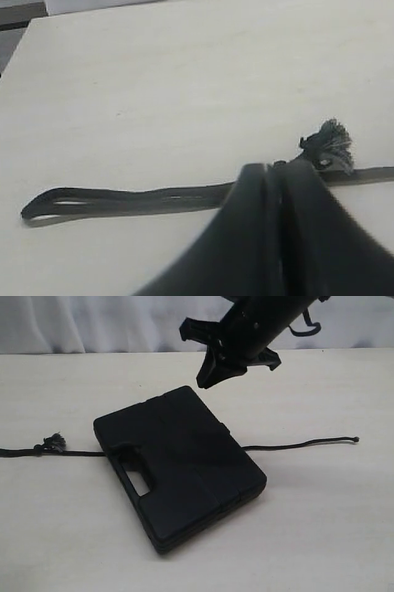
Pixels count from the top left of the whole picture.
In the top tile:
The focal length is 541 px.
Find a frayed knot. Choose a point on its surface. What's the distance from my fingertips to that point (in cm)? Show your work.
Where the fingertips would meet: at (282, 226), depth ≈ 12.0 cm
Frayed knot: at (329, 145), depth ≈ 38.5 cm
Forward = object depth − fingertip depth = 38.5 − 12.0 = 26.5 cm
Right of the fingertips ≈ 3.7 cm
Down from the fingertips ≈ 1.3 cm
Straight-line distance = √(forward² + right² + down²) = √(26.5² + 3.7² + 1.3²) = 26.8 cm
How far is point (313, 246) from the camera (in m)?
0.079
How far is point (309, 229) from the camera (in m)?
0.085
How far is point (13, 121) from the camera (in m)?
0.478
